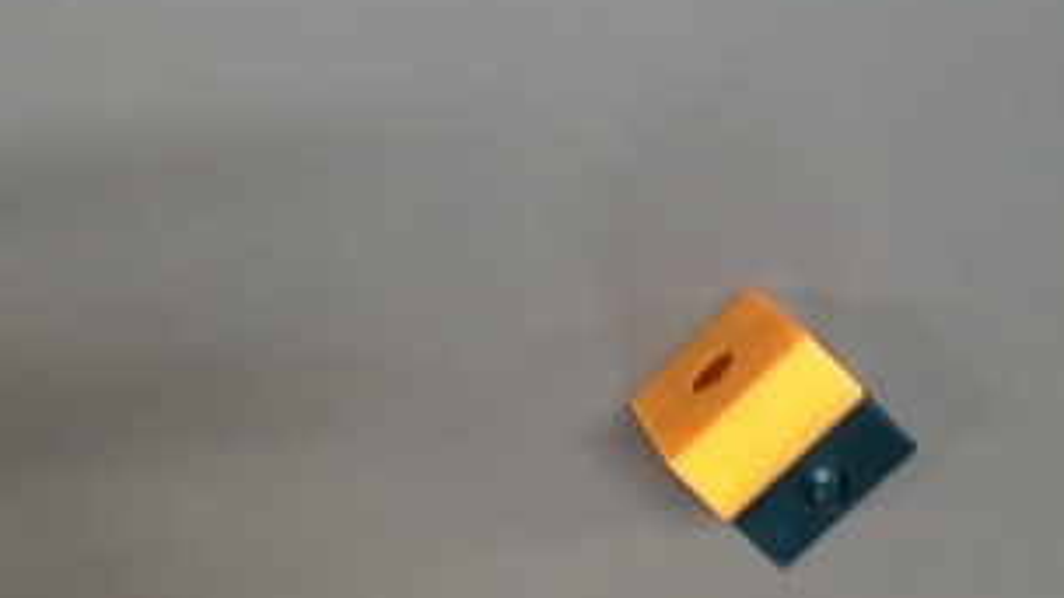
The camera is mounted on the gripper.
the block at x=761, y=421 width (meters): 0.092
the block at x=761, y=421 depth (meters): 0.506
